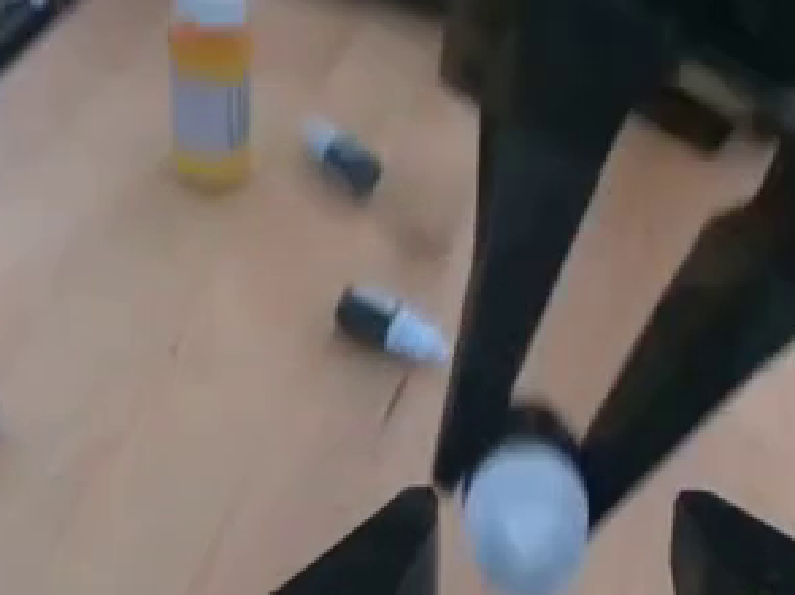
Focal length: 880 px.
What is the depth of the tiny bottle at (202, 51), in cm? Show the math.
Physical size ≈ 3.1 cm
Edges: (171, 51), (250, 51)
Size in the image = 250 - 171 = 79 px
Depth = focal length * physical size / size in the image = 880 * 3.1 / 79 = 34.5 cm
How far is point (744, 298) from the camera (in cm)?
14.0
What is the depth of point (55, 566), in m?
0.281
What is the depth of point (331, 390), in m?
0.349
